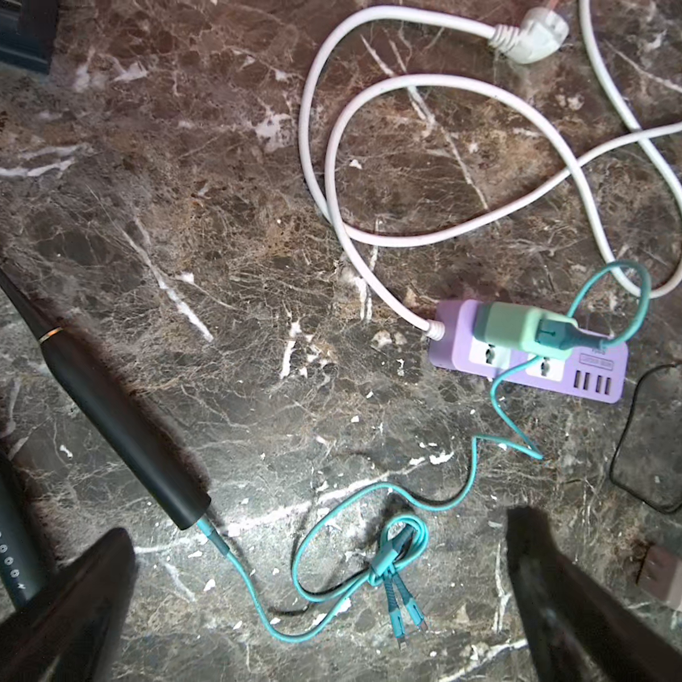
Operator: For alignment with the purple power strip, would you move the gripper left or right?
Robot: Right
Operator: What's the lateral misalignment of the black electric toothbrush at column 91, row 387 relative to the jaws? Answer in centimetres.
Robot: Left 13.2 cm
Operator: I want to know how far the purple power strip is from the camera. Answer in centimetres.
Robot: About 29.9 cm
Operator: Moving forward 20 cm along where it's aimed, does the hand stay short of the black electric toothbrush at column 91, row 387? Return a boolean.
Robot: False
